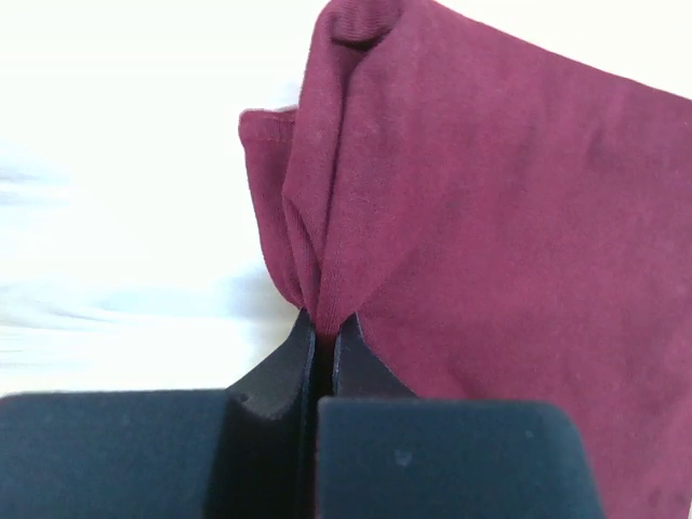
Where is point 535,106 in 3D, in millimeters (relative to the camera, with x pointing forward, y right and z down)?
(188, 83, -71)

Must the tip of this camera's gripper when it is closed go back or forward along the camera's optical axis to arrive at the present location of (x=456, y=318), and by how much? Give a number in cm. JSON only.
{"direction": "forward", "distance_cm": 3.8}

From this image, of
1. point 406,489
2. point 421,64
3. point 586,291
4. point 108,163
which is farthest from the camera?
point 586,291

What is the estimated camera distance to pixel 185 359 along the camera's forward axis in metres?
0.20

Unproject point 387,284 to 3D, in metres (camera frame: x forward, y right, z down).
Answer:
(0.169, 0.015, 0.008)

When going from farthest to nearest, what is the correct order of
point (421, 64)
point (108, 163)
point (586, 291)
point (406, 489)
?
point (586, 291) > point (108, 163) > point (421, 64) > point (406, 489)

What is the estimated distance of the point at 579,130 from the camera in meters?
0.20

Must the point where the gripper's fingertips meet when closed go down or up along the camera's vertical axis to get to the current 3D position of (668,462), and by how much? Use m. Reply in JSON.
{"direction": "down", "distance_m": 0.090}

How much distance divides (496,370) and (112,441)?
19.5cm

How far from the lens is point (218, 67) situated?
7.21 inches

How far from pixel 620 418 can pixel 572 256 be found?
3.70 inches

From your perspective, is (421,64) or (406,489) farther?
(421,64)

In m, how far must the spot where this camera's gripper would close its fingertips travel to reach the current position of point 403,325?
0.04

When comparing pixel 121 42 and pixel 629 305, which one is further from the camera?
pixel 629 305

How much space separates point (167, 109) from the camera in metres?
0.18

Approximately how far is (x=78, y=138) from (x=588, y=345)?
259 mm

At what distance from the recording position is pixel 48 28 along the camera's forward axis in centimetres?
17.4

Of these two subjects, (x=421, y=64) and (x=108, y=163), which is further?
(x=108, y=163)

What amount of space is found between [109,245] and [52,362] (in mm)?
62

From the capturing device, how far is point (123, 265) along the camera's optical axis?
0.19 meters

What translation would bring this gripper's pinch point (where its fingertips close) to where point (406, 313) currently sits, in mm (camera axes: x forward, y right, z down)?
(28, 30, 1)

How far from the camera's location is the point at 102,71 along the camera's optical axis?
0.18m

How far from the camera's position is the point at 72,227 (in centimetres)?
18.7

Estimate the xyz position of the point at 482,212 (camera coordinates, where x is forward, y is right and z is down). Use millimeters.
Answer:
(184, 58, -23)

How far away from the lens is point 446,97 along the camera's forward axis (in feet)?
0.55

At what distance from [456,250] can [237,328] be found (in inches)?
4.23

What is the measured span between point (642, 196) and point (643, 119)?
0.04 metres
